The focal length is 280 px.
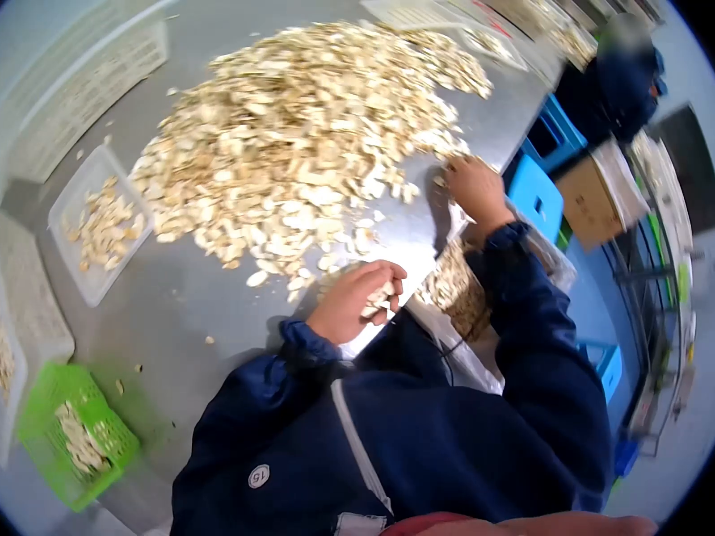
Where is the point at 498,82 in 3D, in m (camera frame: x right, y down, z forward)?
(0.414, -0.519, 0.573)

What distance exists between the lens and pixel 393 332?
1.500ft

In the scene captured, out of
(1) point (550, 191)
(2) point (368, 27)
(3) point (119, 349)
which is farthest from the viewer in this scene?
(1) point (550, 191)

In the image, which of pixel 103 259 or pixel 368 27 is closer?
pixel 103 259

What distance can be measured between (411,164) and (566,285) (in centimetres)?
50.9

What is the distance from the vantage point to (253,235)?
38.4cm

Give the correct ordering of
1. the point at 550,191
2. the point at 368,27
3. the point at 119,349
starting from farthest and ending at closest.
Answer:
1. the point at 550,191
2. the point at 368,27
3. the point at 119,349

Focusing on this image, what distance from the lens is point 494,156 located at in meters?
0.511

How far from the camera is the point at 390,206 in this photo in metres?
0.440

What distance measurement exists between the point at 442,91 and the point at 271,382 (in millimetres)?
655

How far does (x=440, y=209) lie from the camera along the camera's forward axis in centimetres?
47.1

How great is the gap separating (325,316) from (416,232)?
0.210 metres

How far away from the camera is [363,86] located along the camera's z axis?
400 millimetres

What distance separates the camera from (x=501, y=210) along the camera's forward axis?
37.7 cm

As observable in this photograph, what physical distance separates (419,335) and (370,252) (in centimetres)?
19.8

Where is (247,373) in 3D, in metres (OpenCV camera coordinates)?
(-0.139, 0.139, 0.317)

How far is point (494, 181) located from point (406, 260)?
0.649 feet

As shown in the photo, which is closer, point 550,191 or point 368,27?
point 368,27

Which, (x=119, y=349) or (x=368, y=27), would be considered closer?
(x=119, y=349)

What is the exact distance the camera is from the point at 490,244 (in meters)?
0.369

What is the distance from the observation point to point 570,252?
135.5cm

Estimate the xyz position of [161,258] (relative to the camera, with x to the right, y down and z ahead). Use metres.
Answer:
(-0.305, -0.012, 0.351)

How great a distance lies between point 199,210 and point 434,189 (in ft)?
1.302
